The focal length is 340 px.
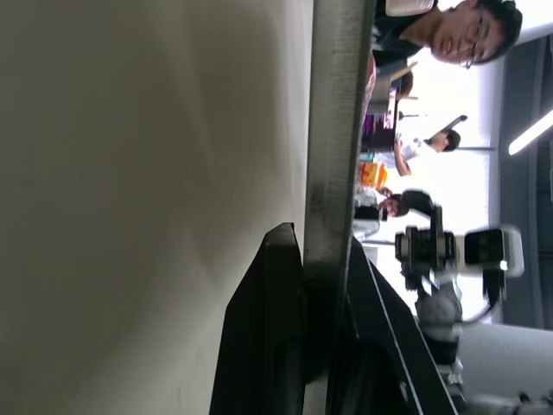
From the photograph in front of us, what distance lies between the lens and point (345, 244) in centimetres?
6.0

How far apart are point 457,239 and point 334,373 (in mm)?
431

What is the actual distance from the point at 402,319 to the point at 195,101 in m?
0.091

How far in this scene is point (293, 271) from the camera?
0.070m

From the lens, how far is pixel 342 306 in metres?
0.063

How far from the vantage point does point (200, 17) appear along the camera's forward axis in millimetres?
112

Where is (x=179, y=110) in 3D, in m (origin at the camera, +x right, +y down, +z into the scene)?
(-0.030, -0.031, 0.106)

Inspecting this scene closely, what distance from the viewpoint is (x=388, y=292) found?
7.1 centimetres

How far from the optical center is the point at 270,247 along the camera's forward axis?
7.8 cm

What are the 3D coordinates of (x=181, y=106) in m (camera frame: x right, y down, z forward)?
(-0.030, -0.032, 0.107)

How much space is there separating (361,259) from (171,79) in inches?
3.01

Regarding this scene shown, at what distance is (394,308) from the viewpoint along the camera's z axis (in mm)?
67

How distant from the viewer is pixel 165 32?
3.87 inches

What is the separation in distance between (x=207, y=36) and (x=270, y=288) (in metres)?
0.094

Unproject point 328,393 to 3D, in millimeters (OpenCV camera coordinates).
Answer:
(10, 37, 67)

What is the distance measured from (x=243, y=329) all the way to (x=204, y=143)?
7.4 centimetres

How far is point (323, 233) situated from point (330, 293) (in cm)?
1.1

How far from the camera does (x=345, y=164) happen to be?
0.058 meters
